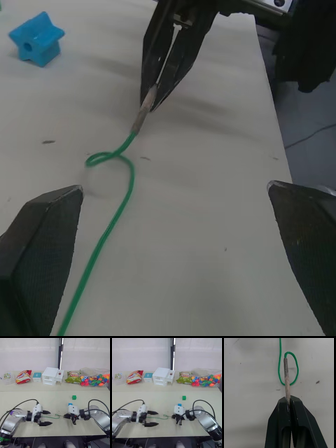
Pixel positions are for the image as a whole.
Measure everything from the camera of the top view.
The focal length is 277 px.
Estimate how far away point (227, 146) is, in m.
0.196
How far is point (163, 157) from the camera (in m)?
0.177
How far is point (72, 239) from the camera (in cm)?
9.0
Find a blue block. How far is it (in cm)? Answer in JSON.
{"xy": [36, 43], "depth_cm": 20.4}
